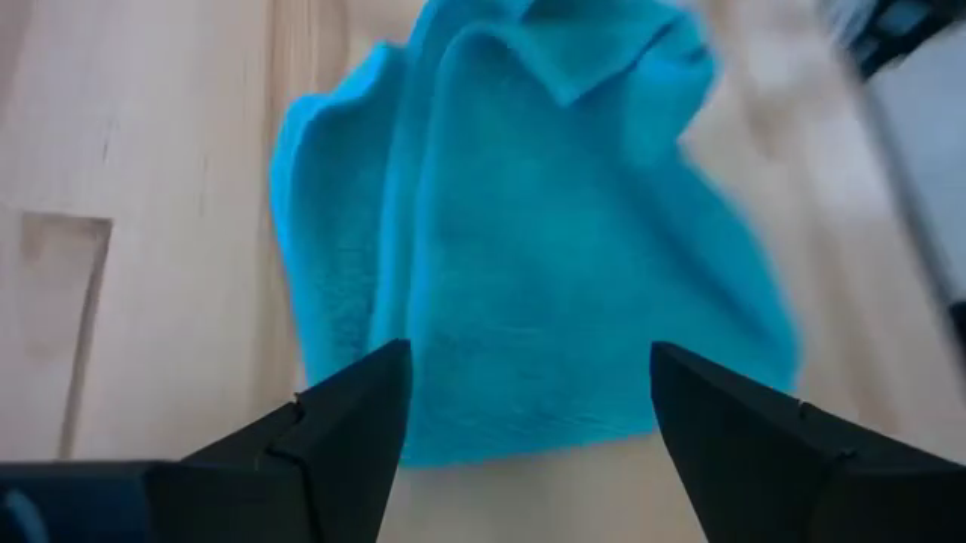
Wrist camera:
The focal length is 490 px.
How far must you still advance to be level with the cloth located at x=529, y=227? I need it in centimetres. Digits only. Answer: 6.1
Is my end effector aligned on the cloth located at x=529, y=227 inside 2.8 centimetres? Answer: yes
